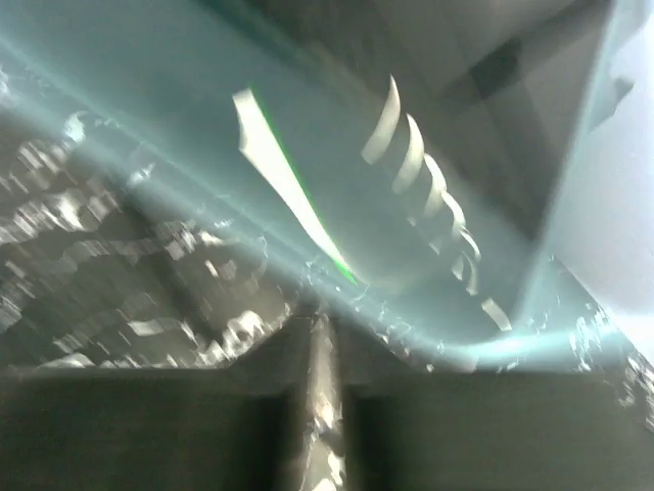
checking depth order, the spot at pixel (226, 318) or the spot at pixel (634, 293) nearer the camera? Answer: the spot at pixel (226, 318)
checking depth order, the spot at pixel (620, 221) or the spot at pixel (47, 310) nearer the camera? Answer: the spot at pixel (47, 310)
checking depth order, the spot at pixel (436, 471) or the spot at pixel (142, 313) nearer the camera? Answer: the spot at pixel (436, 471)
